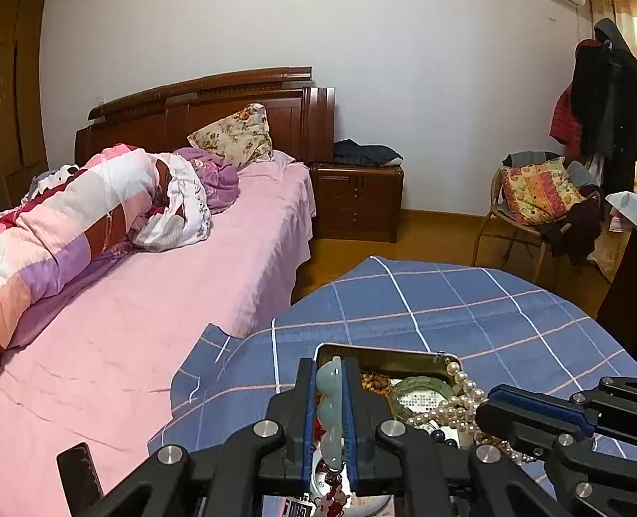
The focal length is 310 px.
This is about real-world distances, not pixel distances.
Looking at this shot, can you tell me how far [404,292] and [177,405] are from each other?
1.266ft

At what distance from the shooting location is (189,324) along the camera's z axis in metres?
0.602

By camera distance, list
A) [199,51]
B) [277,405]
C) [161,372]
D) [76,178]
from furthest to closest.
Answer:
[199,51] → [76,178] → [161,372] → [277,405]

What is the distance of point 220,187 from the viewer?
1186 mm

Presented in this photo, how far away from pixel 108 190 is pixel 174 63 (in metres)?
1.625

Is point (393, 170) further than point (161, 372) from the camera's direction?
Yes

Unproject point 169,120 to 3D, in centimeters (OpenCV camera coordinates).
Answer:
(-99.0, -94.2, 177.3)

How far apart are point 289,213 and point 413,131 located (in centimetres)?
126.9

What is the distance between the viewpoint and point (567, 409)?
94mm

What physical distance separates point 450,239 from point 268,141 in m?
1.318

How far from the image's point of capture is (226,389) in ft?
0.978

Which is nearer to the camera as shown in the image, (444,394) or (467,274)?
(444,394)

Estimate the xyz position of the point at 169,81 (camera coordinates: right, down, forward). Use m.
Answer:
(-1.064, -1.297, 1.806)

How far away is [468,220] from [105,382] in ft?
7.857

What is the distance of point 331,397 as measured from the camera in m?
0.110

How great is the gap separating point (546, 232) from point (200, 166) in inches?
59.73

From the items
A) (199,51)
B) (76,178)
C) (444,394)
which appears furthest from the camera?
(199,51)

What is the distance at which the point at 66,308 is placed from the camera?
623 millimetres

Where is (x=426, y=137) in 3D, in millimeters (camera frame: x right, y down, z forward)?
(736, -856, 1967)

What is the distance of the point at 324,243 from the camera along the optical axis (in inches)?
73.94

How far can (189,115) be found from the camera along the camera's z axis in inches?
69.13

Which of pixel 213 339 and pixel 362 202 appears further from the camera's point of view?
pixel 362 202

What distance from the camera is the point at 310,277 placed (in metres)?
1.561
